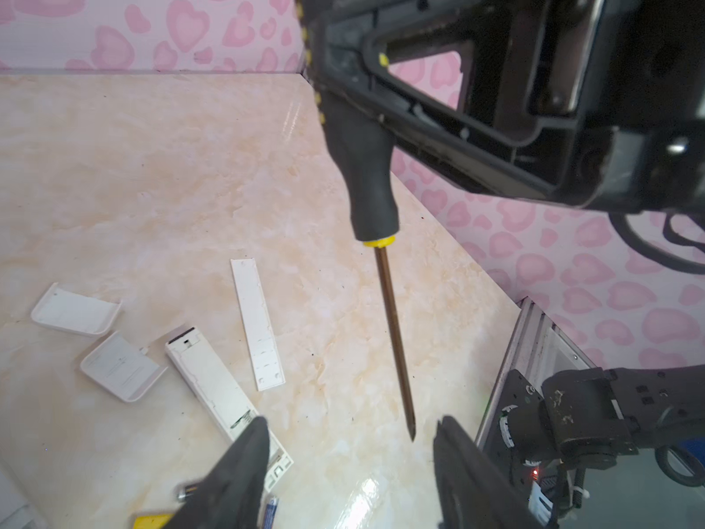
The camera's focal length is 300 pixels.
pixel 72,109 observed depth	15 inches.
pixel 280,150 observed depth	21 inches.
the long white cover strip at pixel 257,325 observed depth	13 inches.
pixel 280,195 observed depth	18 inches.
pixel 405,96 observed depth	3 inches.
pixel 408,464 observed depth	13 inches.
